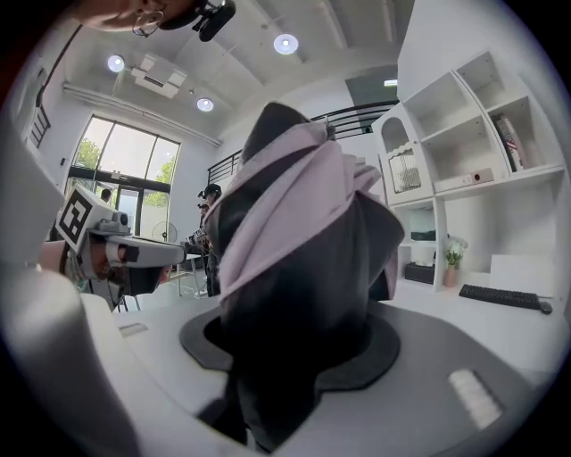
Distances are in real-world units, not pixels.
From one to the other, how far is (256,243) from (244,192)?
33 mm

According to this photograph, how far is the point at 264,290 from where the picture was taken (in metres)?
0.064

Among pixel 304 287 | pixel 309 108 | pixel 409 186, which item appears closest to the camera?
pixel 304 287

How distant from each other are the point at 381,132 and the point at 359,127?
2.031 meters

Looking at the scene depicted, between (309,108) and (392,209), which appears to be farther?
(309,108)

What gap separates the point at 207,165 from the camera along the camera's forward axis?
450.7 centimetres

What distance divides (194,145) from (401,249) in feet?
19.649

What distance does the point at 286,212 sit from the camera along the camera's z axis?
0.229ft

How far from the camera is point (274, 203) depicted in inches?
2.76

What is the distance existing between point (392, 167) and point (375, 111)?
2.525 metres

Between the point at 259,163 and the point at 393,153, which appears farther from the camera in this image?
the point at 393,153

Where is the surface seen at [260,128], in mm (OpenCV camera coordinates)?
(-18, -67, 81)

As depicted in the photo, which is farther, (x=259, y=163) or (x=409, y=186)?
(x=409, y=186)

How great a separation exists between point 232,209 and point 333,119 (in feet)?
11.123

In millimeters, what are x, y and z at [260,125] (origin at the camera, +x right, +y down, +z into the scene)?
(-18, -70, 82)

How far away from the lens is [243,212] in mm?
81

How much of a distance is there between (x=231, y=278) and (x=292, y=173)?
0.220 feet

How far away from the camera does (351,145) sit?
2.043m

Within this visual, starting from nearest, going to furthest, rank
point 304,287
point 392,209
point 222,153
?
1. point 304,287
2. point 392,209
3. point 222,153

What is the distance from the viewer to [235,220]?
8.2cm

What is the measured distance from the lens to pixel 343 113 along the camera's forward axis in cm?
225.8

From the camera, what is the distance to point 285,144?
77mm

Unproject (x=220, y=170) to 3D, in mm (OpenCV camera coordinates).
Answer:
(-2379, -1948, 4390)
